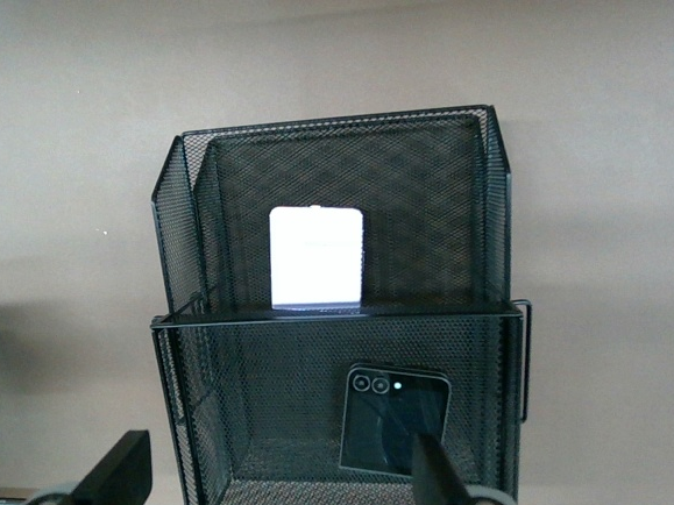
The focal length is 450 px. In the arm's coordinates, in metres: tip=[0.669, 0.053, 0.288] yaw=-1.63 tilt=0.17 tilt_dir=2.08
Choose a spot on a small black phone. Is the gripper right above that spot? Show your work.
Small black phone: pixel (395, 404)
Where the gripper would land: (336, 303)
Offset right in the image ≈ 0.046 m
Offset up in the image ≈ -0.058 m
Image right, in the arm's axes = (cos(yaw), sin(yaw)) = (cos(-1.63), sin(-1.63)) = (-0.059, -0.998)
Image up, in the arm's axes = (-sin(yaw), cos(yaw)) = (0.998, -0.059)
Move = offset right * image right + offset up * image up = 0.046 * (-0.059, -0.998) + (-0.058) * (0.998, -0.059) = (-0.061, -0.042) m
New position = tip + move = (0.669, 0.053) + (-0.061, -0.042) = (0.608, 0.011) m
Length of the move = sqrt((-0.061)^2 + (-0.042)^2) = 0.074 m
Lined up (within 0.02 m)? 0.074 >= 0.02, so no
